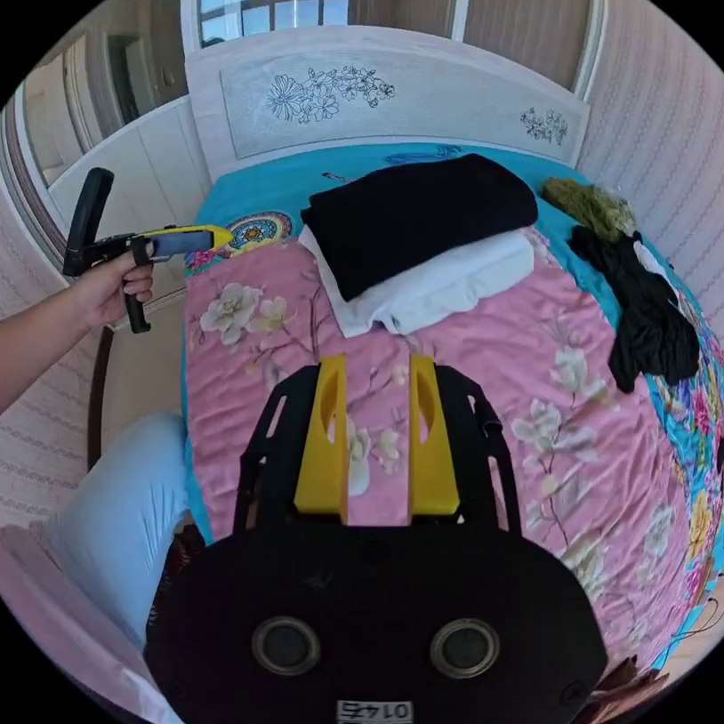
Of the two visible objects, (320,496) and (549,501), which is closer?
(320,496)

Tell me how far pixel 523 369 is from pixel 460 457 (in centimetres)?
33.2

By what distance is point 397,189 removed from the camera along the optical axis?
30.5 centimetres

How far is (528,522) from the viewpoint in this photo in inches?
9.64

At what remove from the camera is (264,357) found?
33.4 cm

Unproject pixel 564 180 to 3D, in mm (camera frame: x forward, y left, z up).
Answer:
(592, -768, 701)

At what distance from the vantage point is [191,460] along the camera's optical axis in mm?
289

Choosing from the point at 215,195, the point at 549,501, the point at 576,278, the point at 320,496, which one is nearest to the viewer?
the point at 320,496

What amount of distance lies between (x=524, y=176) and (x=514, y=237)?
0.80 metres

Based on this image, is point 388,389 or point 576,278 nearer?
point 388,389

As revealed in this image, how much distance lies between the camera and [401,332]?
0.34 meters

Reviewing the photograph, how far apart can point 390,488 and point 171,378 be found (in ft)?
3.53

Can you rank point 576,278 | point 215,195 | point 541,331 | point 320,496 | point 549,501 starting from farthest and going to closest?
point 215,195 > point 576,278 > point 541,331 > point 549,501 > point 320,496

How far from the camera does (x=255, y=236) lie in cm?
47.6

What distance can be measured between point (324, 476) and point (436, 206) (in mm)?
339

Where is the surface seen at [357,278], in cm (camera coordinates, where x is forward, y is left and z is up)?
(30.2, 0.6, 10.4)

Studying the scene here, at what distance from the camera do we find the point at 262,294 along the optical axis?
1.244 feet

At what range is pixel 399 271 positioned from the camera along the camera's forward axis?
0.29 meters

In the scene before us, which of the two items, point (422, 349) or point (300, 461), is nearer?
point (300, 461)

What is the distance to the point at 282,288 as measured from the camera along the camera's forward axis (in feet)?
1.26

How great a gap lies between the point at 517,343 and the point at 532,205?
21.4 centimetres

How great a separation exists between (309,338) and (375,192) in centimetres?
23.3

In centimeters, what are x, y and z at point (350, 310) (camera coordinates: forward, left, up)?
(34.3, 1.6, 7.1)
